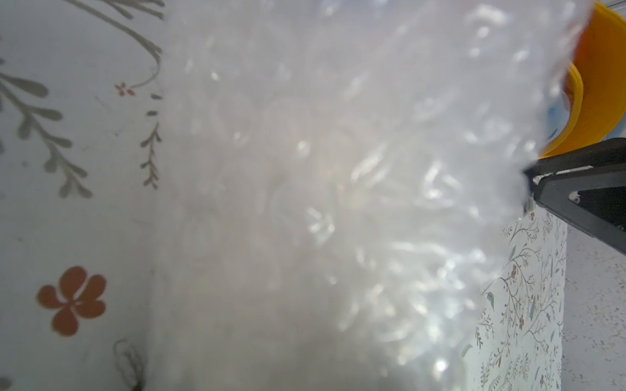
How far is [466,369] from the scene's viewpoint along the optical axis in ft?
0.887

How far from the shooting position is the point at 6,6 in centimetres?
6.1

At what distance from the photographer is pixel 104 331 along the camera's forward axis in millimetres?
77

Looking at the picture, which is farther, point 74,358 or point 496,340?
point 496,340

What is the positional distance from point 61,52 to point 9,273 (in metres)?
0.054

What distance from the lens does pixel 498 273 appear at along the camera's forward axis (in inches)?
12.61

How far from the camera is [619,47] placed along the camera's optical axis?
0.722 feet

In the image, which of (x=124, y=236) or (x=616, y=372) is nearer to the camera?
(x=124, y=236)

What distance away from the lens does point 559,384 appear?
22.62 inches

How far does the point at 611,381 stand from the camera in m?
0.566

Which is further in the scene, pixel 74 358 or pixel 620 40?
pixel 620 40

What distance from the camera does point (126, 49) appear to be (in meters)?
0.077

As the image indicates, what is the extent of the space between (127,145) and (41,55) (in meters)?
0.027

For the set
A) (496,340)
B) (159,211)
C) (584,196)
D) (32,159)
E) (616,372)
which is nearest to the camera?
(32,159)

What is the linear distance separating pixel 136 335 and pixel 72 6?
90 mm

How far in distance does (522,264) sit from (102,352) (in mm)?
443

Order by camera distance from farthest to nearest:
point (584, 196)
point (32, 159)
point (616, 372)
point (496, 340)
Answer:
point (616, 372)
point (496, 340)
point (584, 196)
point (32, 159)

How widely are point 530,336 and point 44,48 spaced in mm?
555

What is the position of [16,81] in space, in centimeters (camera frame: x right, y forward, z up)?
(-7.3, 6.2, 2.6)

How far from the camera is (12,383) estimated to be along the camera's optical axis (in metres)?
0.063

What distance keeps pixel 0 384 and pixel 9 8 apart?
3.39 inches

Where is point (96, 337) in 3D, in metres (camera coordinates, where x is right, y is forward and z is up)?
(-0.063, 0.075, -0.038)

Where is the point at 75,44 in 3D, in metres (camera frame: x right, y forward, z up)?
(-0.063, 0.070, 0.038)
